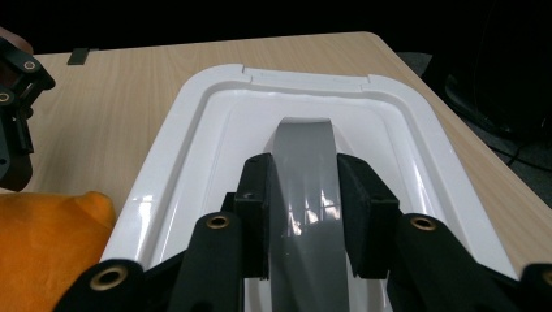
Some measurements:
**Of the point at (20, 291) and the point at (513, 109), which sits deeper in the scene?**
The point at (513, 109).

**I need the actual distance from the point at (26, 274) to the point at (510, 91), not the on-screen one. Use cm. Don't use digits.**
One hundred seventy centimetres.

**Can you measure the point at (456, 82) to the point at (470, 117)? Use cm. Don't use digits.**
Twenty centimetres.

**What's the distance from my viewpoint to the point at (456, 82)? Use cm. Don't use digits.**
One hundred forty-three centimetres.

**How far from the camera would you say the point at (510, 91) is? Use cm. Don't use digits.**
One hundred twenty-eight centimetres.

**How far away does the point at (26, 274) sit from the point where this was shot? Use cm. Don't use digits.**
Fourteen centimetres.

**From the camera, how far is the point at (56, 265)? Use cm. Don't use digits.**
Fifteen centimetres.

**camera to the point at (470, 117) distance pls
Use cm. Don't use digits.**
One hundred forty-four centimetres.

